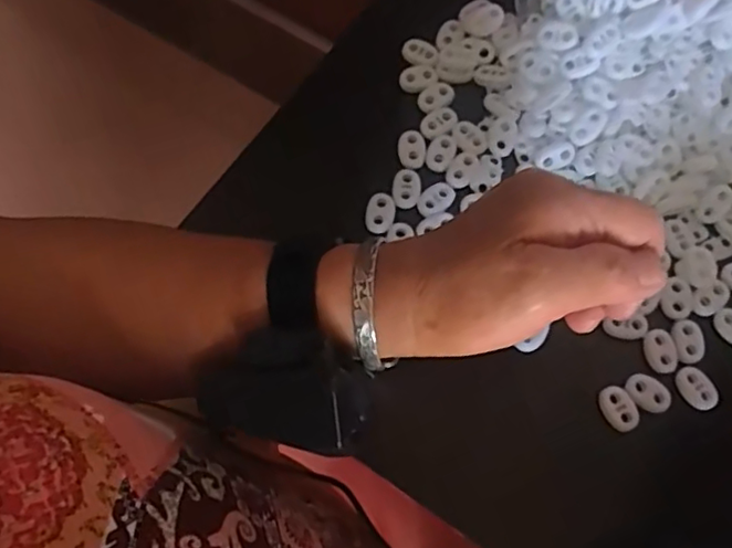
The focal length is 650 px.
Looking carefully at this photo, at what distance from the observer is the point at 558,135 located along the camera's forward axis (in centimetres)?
36.5

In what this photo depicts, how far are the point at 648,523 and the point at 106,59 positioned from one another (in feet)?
5.487

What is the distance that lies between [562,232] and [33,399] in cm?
19.2

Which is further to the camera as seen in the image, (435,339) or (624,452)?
(624,452)

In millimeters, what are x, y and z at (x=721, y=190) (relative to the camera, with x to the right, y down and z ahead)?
(191, -45, 352)

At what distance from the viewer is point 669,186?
0.352 m

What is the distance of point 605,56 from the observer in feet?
1.155

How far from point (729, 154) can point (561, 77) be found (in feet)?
0.322

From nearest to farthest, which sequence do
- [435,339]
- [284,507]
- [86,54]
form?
[435,339]
[284,507]
[86,54]

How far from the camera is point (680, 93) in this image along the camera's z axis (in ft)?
1.161

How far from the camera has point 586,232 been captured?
242 mm

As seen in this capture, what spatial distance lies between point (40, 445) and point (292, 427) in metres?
0.082

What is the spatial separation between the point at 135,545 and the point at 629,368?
0.245 m

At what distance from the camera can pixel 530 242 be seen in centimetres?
23.3

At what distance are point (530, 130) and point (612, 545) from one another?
0.217 metres

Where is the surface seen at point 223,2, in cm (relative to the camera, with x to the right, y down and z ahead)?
(-31.5, -60.3, 145.1)

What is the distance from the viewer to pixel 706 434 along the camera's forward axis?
31.9cm

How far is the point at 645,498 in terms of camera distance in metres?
0.307

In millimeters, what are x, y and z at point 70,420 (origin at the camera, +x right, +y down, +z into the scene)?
(-99, 49, 218)

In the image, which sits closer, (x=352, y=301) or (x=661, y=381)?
(x=352, y=301)

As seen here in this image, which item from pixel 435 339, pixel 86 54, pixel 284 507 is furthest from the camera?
pixel 86 54

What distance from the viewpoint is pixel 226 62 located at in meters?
1.628

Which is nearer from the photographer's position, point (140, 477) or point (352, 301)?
point (140, 477)
